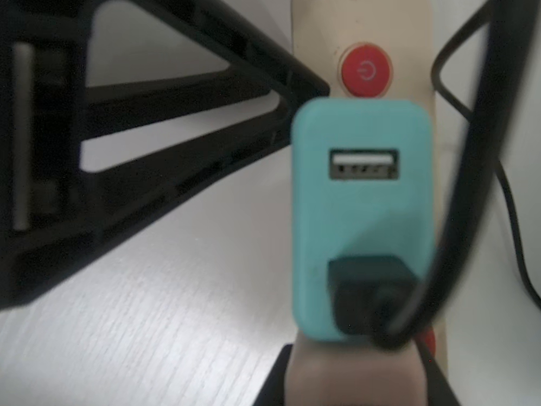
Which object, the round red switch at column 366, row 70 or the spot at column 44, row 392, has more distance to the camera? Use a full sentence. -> For the round red switch at column 366, row 70 versus the spot at column 44, row 392, the deeper object is the spot at column 44, row 392.
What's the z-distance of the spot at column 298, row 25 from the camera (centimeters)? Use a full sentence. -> The spot at column 298, row 25 sits 11.2 cm from the camera.
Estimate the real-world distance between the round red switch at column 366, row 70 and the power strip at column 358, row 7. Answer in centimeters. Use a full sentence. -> The estimated distance from the power strip at column 358, row 7 to the round red switch at column 366, row 70 is 2.0 cm.
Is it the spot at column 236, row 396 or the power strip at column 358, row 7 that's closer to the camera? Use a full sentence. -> Of the spot at column 236, row 396 and the power strip at column 358, row 7, the one in front from the camera's view is the power strip at column 358, row 7.
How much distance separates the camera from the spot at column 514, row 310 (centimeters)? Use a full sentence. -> The z-distance from the camera to the spot at column 514, row 310 is 12.9 cm.
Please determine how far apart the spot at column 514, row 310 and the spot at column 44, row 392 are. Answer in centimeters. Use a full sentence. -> A string stretched from the spot at column 514, row 310 to the spot at column 44, row 392 would measure 16.4 cm.
